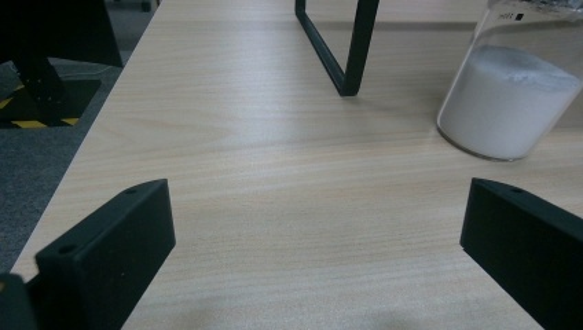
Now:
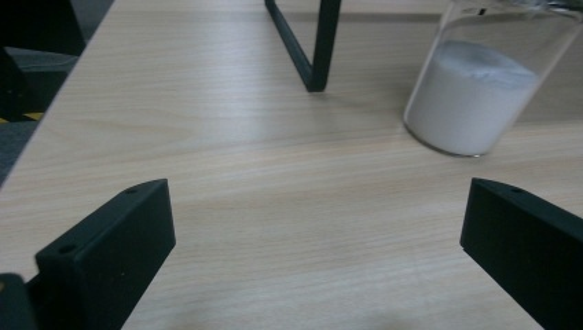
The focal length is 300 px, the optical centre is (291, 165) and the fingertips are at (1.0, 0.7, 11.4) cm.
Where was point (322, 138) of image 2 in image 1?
[354, 139]
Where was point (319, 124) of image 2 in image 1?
[351, 126]
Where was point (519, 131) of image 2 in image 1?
[562, 136]
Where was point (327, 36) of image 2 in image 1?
[363, 42]
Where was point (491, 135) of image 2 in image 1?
[529, 138]
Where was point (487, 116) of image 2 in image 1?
[525, 118]
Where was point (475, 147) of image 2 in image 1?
[512, 151]
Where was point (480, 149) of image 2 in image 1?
[517, 153]
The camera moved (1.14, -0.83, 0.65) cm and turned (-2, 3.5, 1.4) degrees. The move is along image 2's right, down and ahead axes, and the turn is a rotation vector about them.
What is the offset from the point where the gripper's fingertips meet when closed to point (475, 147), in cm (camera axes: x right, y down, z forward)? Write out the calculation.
In image 1: (512, 151)
Lens distortion: small
Corrected for the turn = (512, 151) rotated by (2, -3.5, -1.4) degrees = (485, 136)
Disparity in y = 136 - 147 = -11 px
Pixels from centre = 136 - 165 = -29 px
Depth = (focal length · move down - pixels from centre · move ahead) / disparity = (300 · (-0.83) - (-29) · 0.65) / (-11) = (-249 - (-18.85)) / (-11) = -230.15 / (-11) = 20.9 cm
Right of the camera = (x - centre x) · depth / focal length = (475 - 291) · 20.9 / 300 = 12.8 cm
Down from the camera = (y - centre y) · depth / focal length = (147 - 165) · 20.9 / 300 = -1.3 cm
Offset = (right, down, depth) - fingertips = (12.8, -1.3, 20.9) - (1.0, 0.7, 11.4) = (11.8, -2.0, 9.5) cm
If I closed now, would that point be between the fingertips? no
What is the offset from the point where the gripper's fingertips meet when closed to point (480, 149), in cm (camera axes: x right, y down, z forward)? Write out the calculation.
In image 1: (517, 153)
Lens distortion: small
Corrected for the turn = (517, 153) rotated by (2, -3.5, -1.4) degrees = (490, 138)
Disparity in y = 138 - 149 = -11 px
Pixels from centre = 138 - 165 = -27 px
Depth = (focal length · move down - pixels from centre · move ahead) / disparity = (300 · (-0.83) - (-27) · 0.65) / (-11) = (-249 - (-17.55)) / (-11) = -231.45 / (-11) = 21.0 cm
Right of the camera ≈ 13.4 cm
Down from the camera ≈ -1.1 cm
Offset = (right, down, depth) - fingertips = (13.4, -1.1, 21.0) - (1.0, 0.7, 11.4) = (12.4, -1.8, 9.6) cm
If I closed now, would that point be between the fingertips? no
